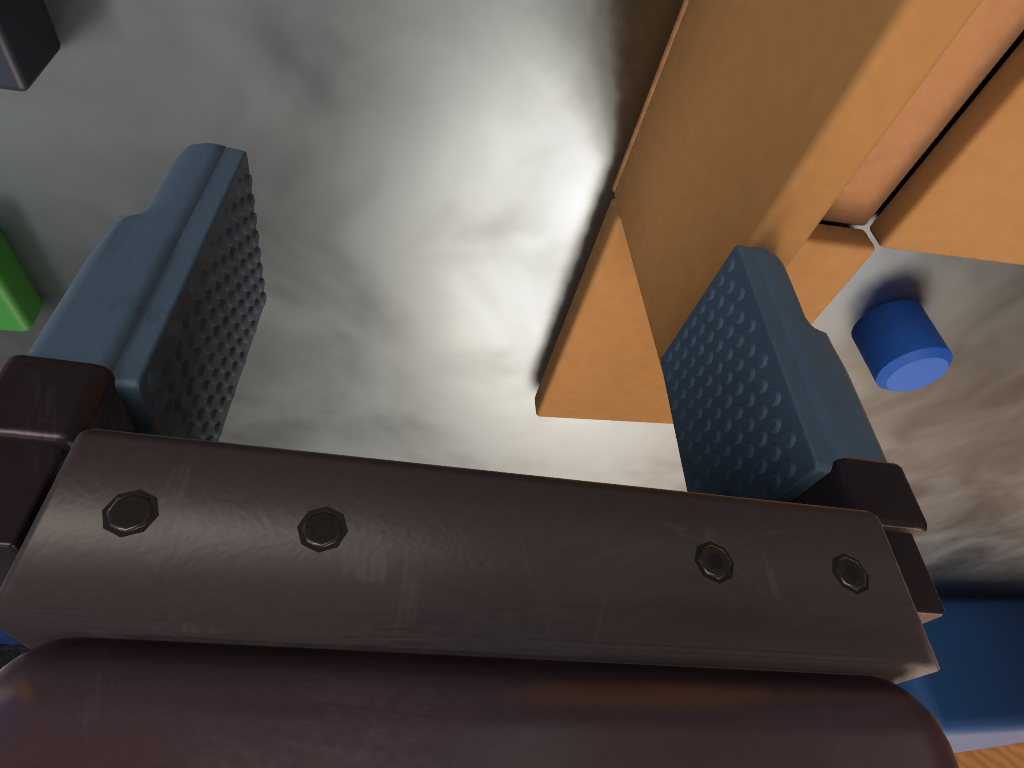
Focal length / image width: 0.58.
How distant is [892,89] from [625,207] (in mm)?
99

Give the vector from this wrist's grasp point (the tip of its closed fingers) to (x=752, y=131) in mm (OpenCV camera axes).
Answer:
(54, -29, -4)

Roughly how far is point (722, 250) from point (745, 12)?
2.00 inches

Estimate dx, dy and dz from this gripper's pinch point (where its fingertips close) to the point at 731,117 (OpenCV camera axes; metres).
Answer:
(0.053, -0.035, 0.005)

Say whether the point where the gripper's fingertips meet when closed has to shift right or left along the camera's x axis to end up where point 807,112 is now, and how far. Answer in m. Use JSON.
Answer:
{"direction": "right", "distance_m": 0.057}

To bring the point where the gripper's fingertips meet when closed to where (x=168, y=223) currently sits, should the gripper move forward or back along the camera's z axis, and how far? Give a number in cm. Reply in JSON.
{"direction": "back", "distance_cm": 3.9}

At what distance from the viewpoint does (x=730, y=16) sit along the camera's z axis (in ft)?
0.450

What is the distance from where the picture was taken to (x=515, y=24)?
165 millimetres

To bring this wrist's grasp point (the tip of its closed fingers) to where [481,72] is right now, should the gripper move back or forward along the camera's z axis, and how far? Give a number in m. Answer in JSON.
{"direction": "forward", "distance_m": 0.045}

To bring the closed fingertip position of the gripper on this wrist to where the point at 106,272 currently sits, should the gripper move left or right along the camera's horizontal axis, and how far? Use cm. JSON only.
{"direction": "left", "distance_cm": 5.0}

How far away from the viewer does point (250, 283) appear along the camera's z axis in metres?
0.120

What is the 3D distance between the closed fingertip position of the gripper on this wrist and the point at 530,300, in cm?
12.2

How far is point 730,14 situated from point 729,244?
0.054 metres

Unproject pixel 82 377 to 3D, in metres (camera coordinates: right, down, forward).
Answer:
(-0.050, -0.001, 0.071)

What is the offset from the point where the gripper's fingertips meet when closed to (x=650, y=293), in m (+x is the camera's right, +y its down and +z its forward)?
(0.043, -0.002, 0.041)

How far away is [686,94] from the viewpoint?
0.156 meters

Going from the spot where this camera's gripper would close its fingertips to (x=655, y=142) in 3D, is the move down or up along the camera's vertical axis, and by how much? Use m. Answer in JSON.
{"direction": "up", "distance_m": 0.045}

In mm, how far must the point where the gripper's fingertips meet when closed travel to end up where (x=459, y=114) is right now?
81

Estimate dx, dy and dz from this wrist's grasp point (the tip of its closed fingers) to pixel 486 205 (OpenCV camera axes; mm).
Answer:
(-4, -38, 82)

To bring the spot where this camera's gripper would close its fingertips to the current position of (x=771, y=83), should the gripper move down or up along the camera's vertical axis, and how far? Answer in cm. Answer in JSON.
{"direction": "up", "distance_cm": 3.6}
